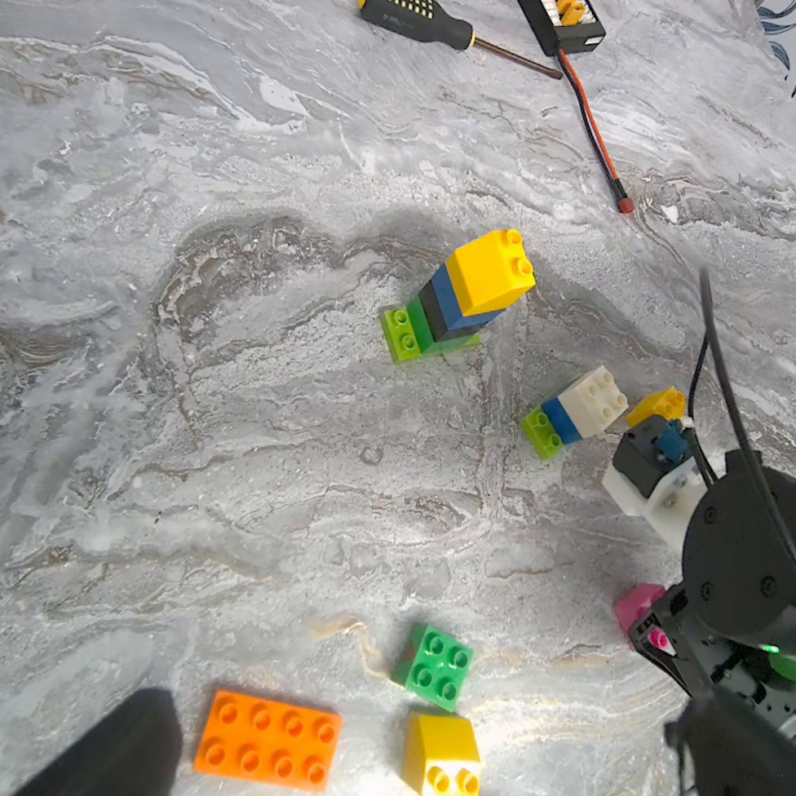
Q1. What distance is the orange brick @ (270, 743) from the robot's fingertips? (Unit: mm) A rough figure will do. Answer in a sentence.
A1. I estimate 206mm.

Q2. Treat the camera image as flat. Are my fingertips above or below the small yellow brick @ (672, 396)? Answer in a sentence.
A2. In the camera image, the fingertips are below the small yellow brick @ (672, 396).

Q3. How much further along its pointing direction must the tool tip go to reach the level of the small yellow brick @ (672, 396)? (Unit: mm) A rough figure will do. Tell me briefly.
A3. Looks like 313mm.

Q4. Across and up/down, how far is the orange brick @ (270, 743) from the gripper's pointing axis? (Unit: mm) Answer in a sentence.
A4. The in-plane displacement from the gripper axis to the orange brick @ (270, 743) amounts to 78mm to the left and 161mm down.

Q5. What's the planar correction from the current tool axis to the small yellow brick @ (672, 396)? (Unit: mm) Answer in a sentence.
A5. It's 181mm to the right and 92mm down in the gripper's frame.

